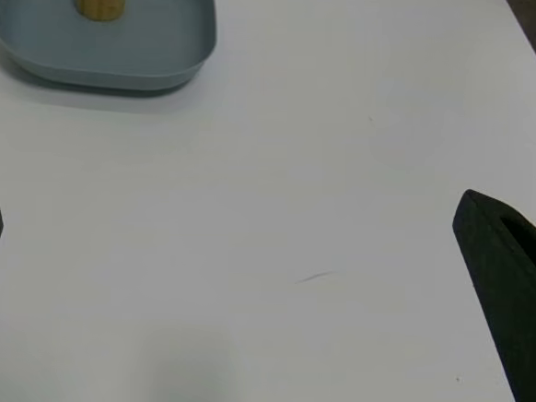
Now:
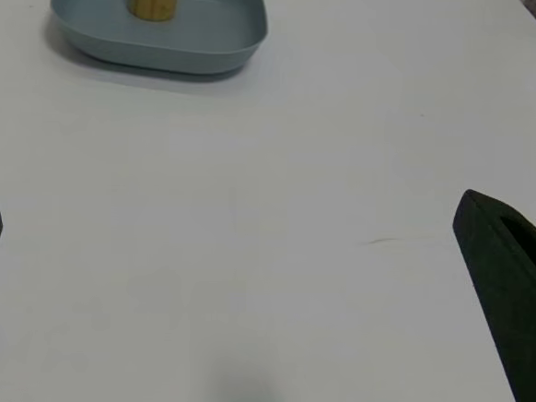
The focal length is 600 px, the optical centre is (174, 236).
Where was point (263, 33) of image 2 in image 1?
[213, 44]
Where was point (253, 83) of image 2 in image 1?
[203, 95]
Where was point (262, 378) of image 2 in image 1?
out of view
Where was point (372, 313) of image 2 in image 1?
[304, 356]
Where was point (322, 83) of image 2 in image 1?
[272, 88]
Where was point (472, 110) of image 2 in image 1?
[418, 109]
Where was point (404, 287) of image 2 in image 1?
[335, 324]
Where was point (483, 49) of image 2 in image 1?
[436, 29]
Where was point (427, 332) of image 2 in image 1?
[352, 372]
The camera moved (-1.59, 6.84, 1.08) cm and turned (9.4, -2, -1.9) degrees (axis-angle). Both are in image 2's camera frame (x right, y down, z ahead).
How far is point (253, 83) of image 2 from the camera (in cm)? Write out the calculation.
Same point in image 1: (203, 95)
Lens distortion: small
Corrected for the turn = (203, 95) rotated by (-9.4, 2, 1.9) degrees = (226, 197)
Shift in y = 197 - 83 = 114 px
Pixels from centre = 197 - 236 = -39 px
Depth = (focal length × move down - pixels from centre × move ahead) / shift = (600 × 6.84 - (-39) × 1.08) / 114 = (4104 - (-42.12)) / 114 = 4146.12 / 114 = 36.4 cm
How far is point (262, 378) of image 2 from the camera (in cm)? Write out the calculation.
Same point in image 1: out of view, so can't triangulate
Estimated depth ≈ 21.6 cm
